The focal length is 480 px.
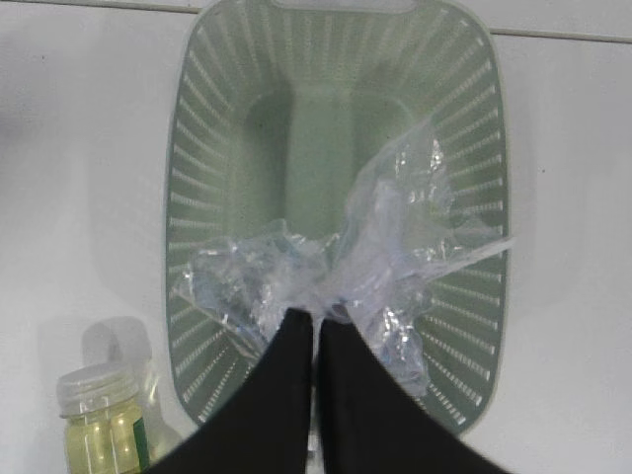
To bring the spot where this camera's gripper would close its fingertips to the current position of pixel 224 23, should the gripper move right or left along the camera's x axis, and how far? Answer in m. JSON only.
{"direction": "left", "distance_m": 0.045}

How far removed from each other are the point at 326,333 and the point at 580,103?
29.7 centimetres

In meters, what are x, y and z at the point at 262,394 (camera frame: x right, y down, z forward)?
(-0.009, 0.029, 0.079)

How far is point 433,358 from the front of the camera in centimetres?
26.8

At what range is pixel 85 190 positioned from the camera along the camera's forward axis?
307 millimetres

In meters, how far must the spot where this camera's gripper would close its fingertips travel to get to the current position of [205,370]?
0.150

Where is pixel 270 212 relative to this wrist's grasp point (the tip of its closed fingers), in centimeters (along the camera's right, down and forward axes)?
(-2.9, -2.9, 18.6)

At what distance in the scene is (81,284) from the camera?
0.303 metres

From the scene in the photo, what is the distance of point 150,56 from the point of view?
0.313 meters

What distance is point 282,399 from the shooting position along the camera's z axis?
7.8 centimetres

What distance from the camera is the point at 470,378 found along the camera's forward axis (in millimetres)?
234

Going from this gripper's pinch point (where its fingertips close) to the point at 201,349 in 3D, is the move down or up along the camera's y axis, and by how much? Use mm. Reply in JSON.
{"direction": "down", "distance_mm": 43}

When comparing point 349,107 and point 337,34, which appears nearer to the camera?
point 337,34

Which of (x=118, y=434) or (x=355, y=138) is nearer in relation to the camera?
(x=118, y=434)

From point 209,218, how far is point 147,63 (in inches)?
4.40

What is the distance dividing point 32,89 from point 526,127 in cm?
31.9

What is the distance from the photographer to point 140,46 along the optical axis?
0.313 m

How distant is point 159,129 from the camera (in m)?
0.310

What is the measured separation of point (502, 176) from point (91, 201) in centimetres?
24.2

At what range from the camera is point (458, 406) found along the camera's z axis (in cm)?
22.7

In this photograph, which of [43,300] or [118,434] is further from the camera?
[43,300]

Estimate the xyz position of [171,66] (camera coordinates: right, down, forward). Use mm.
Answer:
(-94, -98, 313)

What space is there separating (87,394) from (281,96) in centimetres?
20.9

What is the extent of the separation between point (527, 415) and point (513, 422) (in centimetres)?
1.0

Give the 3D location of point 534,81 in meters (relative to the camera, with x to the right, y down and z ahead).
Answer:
(0.143, -0.090, 0.322)
